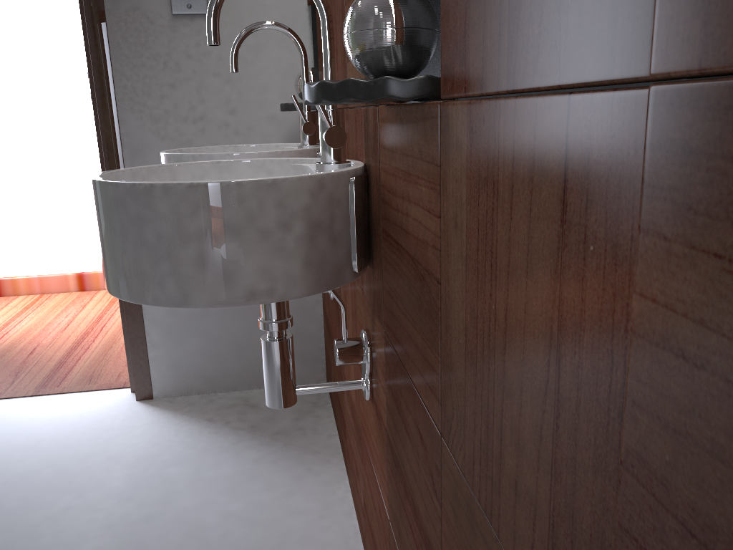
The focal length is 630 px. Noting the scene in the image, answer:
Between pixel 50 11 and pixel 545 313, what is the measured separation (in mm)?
3660

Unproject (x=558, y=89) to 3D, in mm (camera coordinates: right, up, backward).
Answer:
(105, 101, -346)

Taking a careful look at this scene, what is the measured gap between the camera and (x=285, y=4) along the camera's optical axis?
1968 mm

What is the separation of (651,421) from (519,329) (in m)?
0.15

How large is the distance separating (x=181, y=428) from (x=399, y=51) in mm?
1645

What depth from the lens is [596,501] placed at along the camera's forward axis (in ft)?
1.03

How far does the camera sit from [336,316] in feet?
5.48

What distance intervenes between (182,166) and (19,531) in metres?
1.02

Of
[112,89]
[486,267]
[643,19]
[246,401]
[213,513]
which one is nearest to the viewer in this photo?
[643,19]

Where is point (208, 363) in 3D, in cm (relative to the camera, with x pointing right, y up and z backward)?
(-55, -31, -221)

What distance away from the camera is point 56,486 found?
170cm

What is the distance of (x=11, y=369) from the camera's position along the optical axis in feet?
8.22

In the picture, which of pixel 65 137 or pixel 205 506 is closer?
pixel 205 506

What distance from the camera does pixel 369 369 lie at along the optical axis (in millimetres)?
1071

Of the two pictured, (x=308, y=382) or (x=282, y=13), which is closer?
(x=282, y=13)

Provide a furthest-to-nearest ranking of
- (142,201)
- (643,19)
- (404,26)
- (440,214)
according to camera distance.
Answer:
1. (142,201)
2. (404,26)
3. (440,214)
4. (643,19)

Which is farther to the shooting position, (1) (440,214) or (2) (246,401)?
(2) (246,401)

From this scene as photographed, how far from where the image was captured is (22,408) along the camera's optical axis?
7.13ft

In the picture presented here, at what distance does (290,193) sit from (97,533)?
112 centimetres

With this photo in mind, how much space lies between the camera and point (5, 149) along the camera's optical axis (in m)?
3.40

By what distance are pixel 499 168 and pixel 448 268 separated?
0.51 feet

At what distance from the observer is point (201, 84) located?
6.52 feet

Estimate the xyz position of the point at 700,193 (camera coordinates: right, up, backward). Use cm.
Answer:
(11, 3, -22)
